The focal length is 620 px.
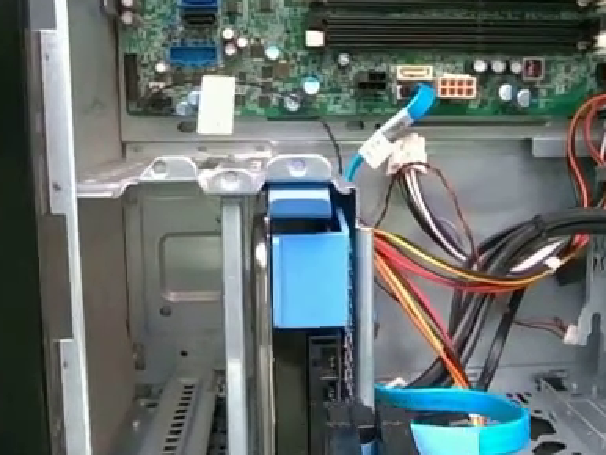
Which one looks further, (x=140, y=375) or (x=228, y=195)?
(x=140, y=375)

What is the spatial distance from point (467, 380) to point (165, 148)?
0.181m

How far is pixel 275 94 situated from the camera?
0.988 ft

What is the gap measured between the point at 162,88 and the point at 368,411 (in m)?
0.198

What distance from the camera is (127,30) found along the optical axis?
293mm

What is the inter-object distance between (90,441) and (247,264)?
0.204 feet

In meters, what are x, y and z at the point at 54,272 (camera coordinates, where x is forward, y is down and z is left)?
(0.157, 0.011, 0.062)

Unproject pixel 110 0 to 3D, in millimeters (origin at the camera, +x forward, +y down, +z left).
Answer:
(279, -103, 87)

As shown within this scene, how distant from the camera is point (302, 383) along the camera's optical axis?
0.183m

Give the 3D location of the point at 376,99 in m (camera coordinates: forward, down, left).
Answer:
(0.304, -0.064, -0.036)

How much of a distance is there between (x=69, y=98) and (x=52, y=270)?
0.141ft

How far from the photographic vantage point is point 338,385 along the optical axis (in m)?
0.185

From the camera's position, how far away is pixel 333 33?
0.962ft

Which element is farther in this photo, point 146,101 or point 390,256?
point 146,101

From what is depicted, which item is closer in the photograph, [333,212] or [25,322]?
[25,322]

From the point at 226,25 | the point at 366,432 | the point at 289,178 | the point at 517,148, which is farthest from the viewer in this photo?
the point at 517,148

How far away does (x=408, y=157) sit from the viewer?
1.010 feet

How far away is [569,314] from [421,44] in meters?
0.174

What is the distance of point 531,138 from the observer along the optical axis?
0.323m

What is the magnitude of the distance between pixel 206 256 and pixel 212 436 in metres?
0.096

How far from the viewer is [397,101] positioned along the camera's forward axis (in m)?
0.304

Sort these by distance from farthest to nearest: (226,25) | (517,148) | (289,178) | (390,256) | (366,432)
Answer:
1. (517,148)
2. (226,25)
3. (390,256)
4. (289,178)
5. (366,432)

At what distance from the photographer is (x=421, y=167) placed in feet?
1.000
